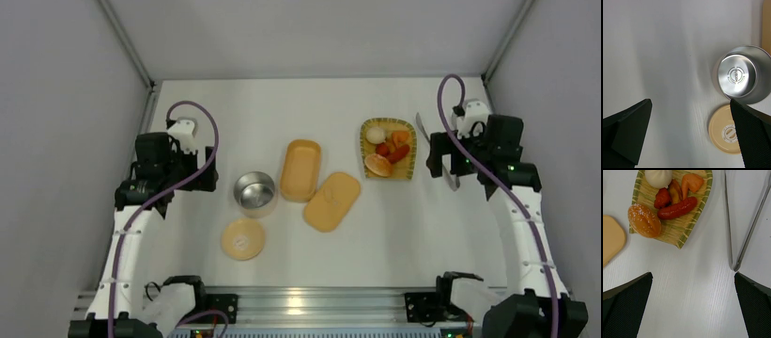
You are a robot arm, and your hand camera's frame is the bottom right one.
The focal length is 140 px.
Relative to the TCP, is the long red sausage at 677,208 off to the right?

no

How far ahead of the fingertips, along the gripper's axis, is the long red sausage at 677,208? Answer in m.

roughly 0.190 metres

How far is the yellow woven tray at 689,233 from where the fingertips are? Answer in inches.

roughly 6.6 inches

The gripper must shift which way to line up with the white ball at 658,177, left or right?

left

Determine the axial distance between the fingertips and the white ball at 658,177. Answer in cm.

roughly 22.7 centimetres

